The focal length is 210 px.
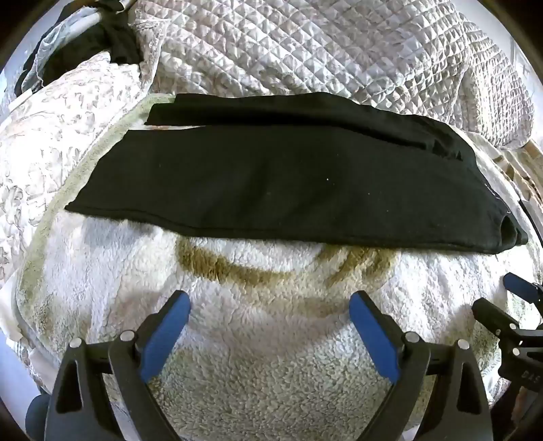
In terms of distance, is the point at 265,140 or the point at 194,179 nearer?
the point at 194,179

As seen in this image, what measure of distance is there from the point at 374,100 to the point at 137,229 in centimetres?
51.6

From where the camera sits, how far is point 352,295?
10.5cm

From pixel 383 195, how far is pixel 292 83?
347mm

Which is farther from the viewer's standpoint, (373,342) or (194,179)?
(194,179)

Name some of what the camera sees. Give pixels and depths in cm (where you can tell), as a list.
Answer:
- floral pillow [51,142]
- quilted white bedspread [322,51]
- white fleece blanket [265,339]: 9.9 cm

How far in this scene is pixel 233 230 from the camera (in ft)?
0.471

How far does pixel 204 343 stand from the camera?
96 millimetres

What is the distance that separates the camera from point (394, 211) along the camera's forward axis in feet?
0.481

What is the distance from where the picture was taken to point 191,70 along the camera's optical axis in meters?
0.323

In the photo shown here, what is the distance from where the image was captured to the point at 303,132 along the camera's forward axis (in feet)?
0.730

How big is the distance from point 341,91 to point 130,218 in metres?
0.461

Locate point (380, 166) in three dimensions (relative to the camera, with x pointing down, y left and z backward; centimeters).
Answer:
(-6.9, -11.7, -18.6)

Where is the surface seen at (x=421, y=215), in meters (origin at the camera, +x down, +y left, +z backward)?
(-0.015, -0.133, -0.144)

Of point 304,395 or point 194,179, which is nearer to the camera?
point 304,395

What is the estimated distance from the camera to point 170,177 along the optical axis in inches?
6.95

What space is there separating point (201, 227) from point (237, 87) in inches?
14.60

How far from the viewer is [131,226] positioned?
0.140 meters
